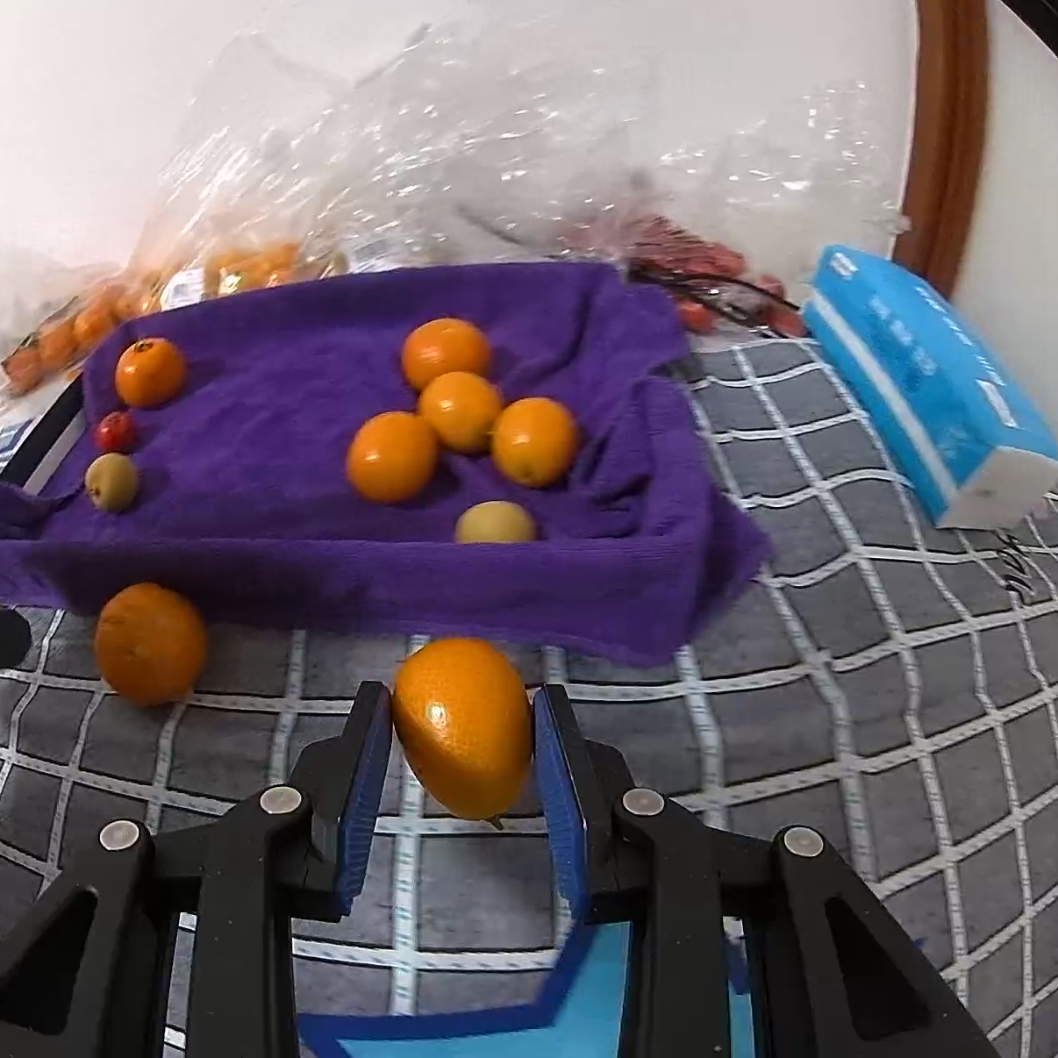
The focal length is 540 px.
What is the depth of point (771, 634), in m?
0.15
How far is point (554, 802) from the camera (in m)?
0.09
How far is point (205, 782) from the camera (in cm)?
14.7
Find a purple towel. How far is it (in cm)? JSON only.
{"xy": [244, 517], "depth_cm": 21.1}
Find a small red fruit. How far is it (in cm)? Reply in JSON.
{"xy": [117, 430], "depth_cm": 24.1}
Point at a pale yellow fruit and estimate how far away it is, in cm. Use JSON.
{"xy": [497, 521], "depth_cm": 17.0}
